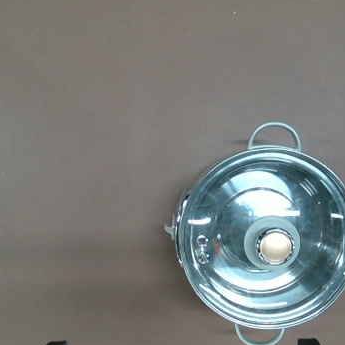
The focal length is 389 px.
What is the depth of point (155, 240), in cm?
64.4
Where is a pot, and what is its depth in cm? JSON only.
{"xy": [272, 249], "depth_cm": 46.0}
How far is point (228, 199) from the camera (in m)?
0.613
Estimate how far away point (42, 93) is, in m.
0.629
